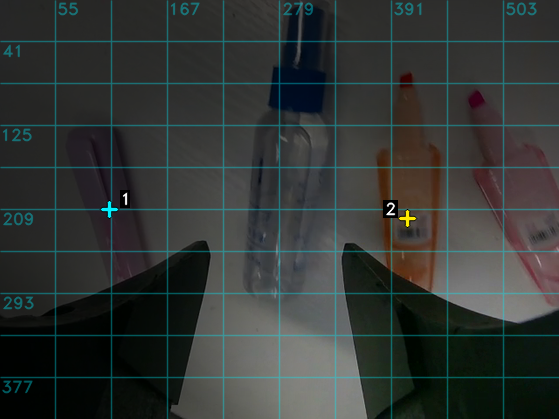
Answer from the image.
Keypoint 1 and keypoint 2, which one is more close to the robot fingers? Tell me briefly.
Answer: The answer is keypoint 2.
